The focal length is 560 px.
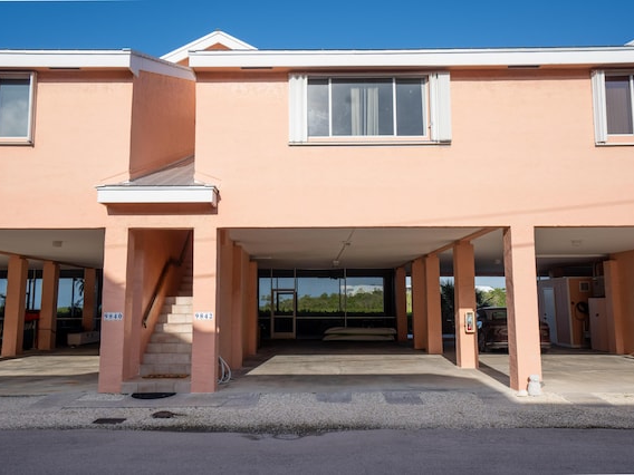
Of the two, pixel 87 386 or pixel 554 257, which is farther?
pixel 554 257

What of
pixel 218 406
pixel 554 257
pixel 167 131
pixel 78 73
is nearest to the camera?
pixel 218 406

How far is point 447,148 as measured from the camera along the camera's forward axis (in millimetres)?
9554

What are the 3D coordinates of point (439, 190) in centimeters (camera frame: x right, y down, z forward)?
(207, -80, 947)

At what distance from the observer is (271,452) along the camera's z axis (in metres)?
6.00

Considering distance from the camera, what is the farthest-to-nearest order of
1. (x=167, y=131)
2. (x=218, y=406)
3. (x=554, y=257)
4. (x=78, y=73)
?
(x=554, y=257) → (x=167, y=131) → (x=78, y=73) → (x=218, y=406)

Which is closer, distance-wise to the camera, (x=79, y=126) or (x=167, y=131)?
(x=79, y=126)

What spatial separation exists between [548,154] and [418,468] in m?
6.30

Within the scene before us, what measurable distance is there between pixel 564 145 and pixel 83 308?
1814 cm

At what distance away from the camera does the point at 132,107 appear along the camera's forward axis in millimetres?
9843

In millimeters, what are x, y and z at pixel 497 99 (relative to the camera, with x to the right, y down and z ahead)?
(3126, -2391, 9696)

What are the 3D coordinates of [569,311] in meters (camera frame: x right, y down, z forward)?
(8.26, 2.43, 18.29)

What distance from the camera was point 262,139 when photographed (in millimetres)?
9655

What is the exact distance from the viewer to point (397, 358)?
1451cm

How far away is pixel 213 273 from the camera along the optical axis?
9.33m

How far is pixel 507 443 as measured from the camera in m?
6.28

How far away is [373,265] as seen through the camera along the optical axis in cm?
2024

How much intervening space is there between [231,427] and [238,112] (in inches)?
210

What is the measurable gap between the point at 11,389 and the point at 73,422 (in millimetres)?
3339

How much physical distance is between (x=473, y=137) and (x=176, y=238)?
787 centimetres

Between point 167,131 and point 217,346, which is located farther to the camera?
point 167,131

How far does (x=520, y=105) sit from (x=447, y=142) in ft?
4.86

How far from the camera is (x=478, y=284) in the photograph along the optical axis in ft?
98.0
